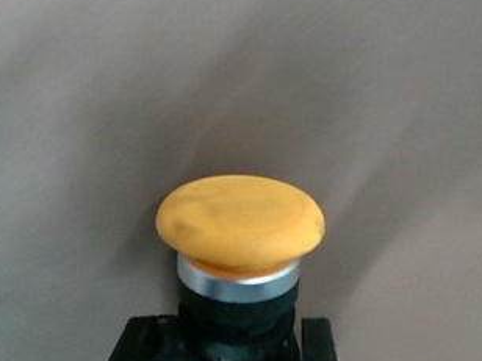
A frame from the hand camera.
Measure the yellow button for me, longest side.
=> Taking its longest dimension, the yellow button measures about 3.7 cm.
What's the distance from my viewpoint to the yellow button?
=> The distance between the lens and the yellow button is 12.5 cm.
